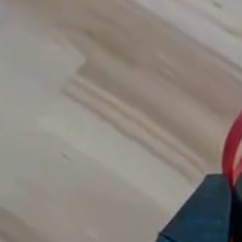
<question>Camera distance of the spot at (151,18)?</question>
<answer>229 mm</answer>
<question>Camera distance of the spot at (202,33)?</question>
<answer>226 mm</answer>
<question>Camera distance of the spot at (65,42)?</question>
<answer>223 mm</answer>
